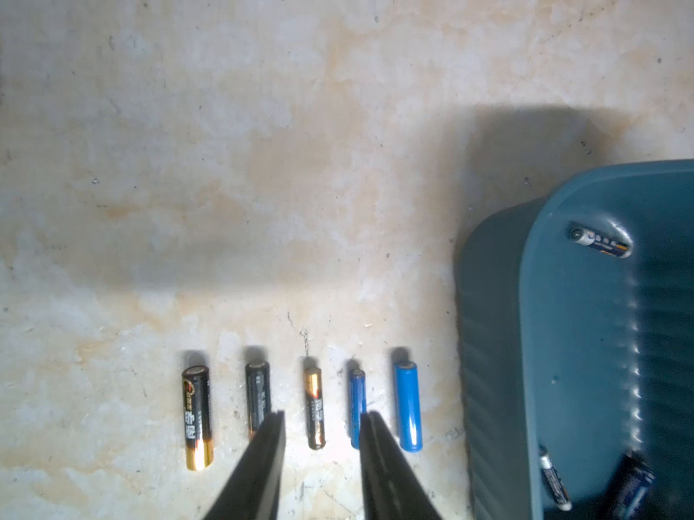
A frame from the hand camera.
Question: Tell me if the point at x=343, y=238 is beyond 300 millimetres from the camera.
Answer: no

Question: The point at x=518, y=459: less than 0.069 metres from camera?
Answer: no

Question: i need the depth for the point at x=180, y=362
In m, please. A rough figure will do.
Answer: 0.16

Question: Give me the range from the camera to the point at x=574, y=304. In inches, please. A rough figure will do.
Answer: 8

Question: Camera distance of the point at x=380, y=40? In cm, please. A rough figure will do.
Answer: 18

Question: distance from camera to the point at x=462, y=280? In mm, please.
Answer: 186

